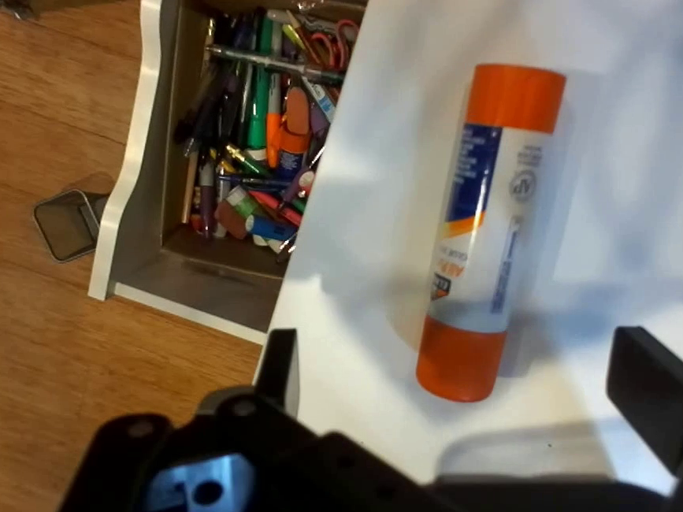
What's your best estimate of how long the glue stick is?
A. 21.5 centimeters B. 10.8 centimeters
B. 10.8 centimeters
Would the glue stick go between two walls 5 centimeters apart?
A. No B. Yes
B. Yes
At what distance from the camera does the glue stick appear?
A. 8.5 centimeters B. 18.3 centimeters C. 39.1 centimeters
B. 18.3 centimeters
